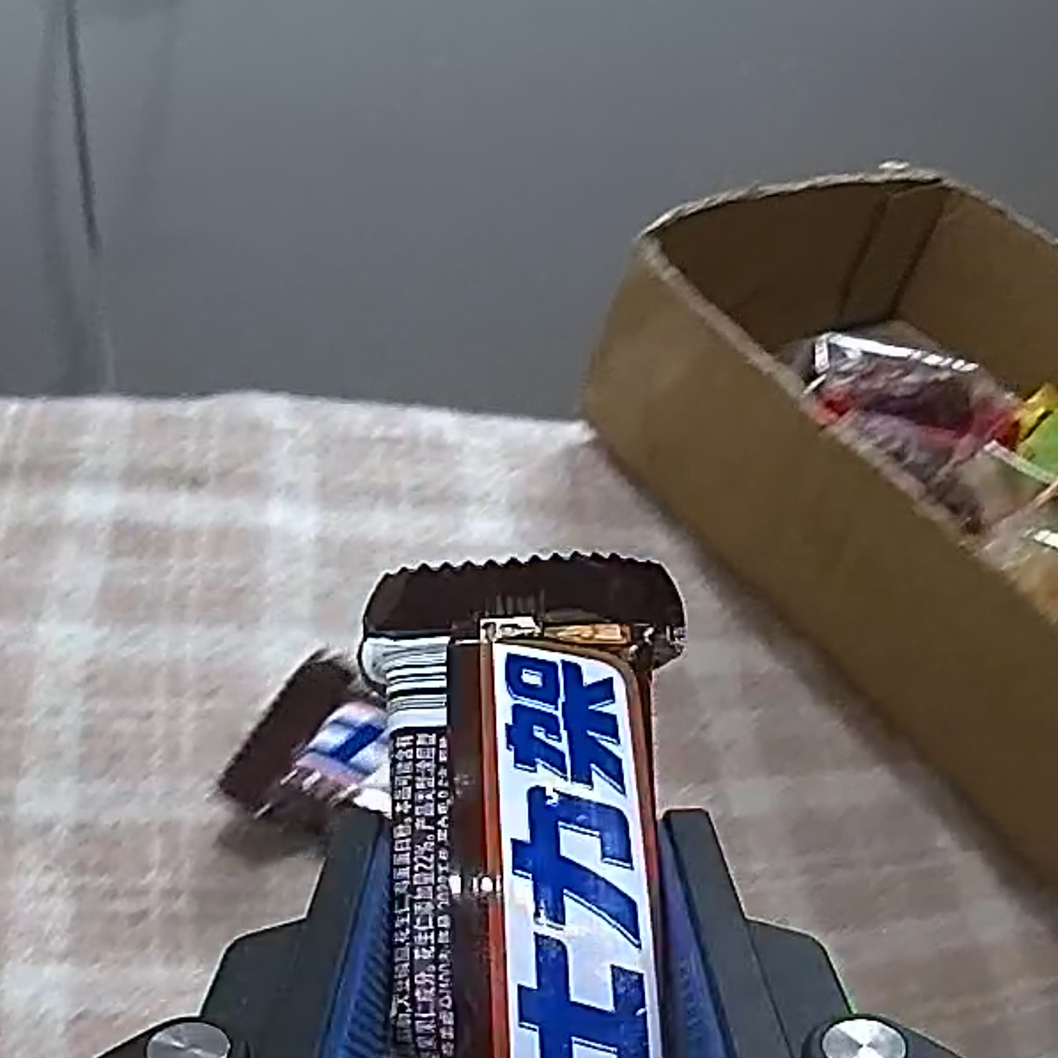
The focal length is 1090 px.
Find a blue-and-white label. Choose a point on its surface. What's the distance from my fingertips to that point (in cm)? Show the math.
Where the fingertips would meet: at (524, 845), depth ≈ 13.1 cm
Blue-and-white label: at (580, 947), depth ≈ 9.8 cm
Ahead = object depth - fingertip depth = 9.8 - 13.1 = -3.3 cm
Right of the fingertips ≈ 0.5 cm
Down from the fingertips ≈ 0.2 cm
Straight-line distance = √(ahead² + right² + down²) = √((-3.3)² + 0.5² + 0.2²) = 3.3 cm
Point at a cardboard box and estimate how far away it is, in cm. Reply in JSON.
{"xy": [1012, 699], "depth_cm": 20.7}
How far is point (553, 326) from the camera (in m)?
0.731
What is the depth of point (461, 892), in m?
0.103
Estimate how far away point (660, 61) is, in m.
0.603
